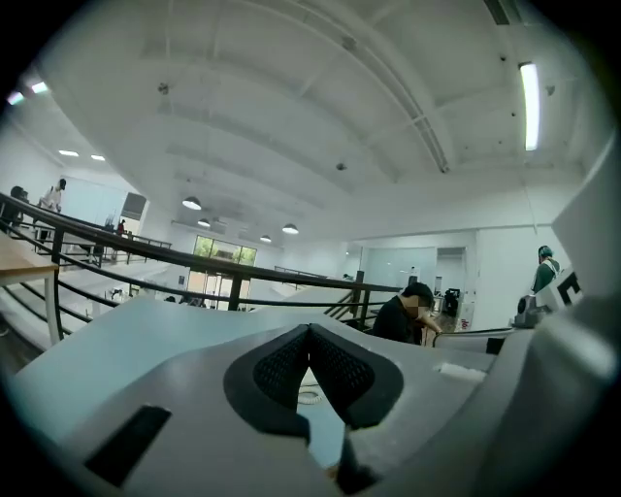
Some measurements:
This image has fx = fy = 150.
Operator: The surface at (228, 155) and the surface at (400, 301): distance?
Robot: 4.84 m.
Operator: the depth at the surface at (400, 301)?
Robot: 1.05 m.
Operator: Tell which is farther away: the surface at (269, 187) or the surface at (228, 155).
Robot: The surface at (269, 187).
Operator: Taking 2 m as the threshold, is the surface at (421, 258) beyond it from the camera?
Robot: Yes.
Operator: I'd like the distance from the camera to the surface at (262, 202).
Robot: 5.53 m.
